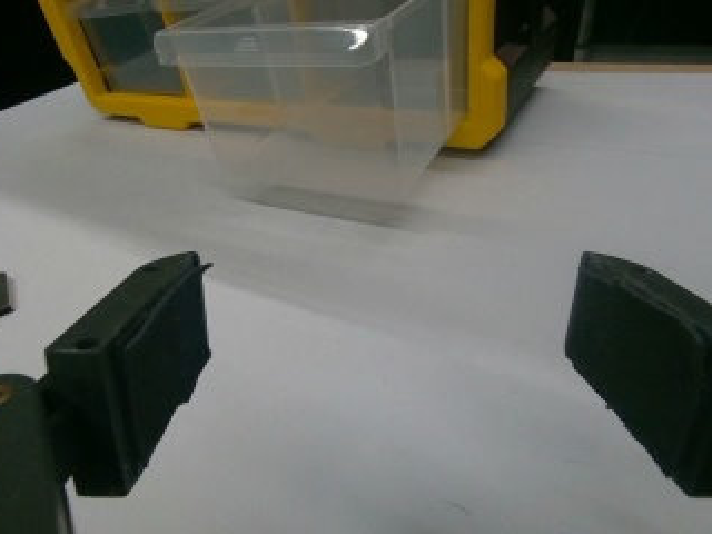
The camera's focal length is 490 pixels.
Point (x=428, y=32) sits 0.215 m from the camera.
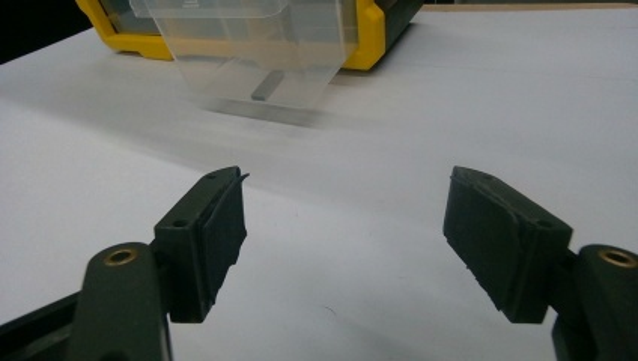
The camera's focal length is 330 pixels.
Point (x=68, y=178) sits 0.241 m from the camera.
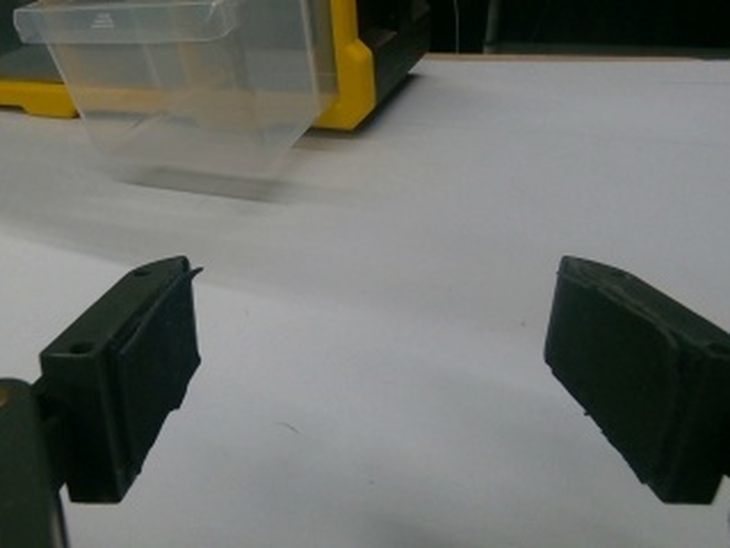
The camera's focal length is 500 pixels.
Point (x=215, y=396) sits 0.162 m from the camera.
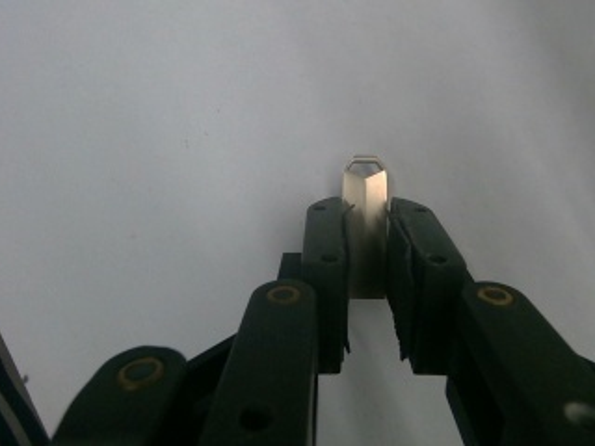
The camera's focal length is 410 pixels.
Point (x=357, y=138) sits 0.115 m from the camera.
